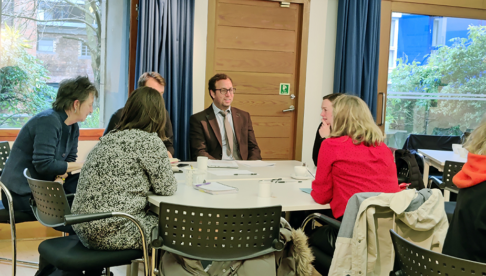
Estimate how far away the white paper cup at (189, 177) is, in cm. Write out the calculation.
Endpoints: (191, 166), (185, 183)
Real size: about 9.9 cm
Size in the image = sqrt((191 - 185)^2 + (183 - 166)^2) = 18 px
Focal length: about 440 px
Distance from the camera = focal length * real size / size in the image = 440 * 9.9 / 18 = 242.0 cm
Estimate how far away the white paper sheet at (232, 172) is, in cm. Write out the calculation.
Endpoints: (210, 173), (252, 172)
Real size: about 27.8 cm
Size in the image = sqrt((252 - 210)^2 + (173 - 172)^2) = 42 px
Distance from the camera = focal length * real size / size in the image = 440 * 27.8 / 42 = 291.2 cm
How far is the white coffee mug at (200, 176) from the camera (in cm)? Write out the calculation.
Endpoints: (198, 169), (198, 183)
Real size: about 8.2 cm
Size in the image = 183 - 169 = 14 px
Distance from the camera = focal length * real size / size in the image = 440 * 8.2 / 14 = 257.7 cm
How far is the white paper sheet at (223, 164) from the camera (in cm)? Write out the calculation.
Endpoints: (207, 163), (238, 165)
Real size: about 22.2 cm
Size in the image = sqrt((238 - 207)^2 + (165 - 163)^2) = 31 px
Distance from the camera = focal length * real size / size in the image = 440 * 22.2 / 31 = 315.1 cm
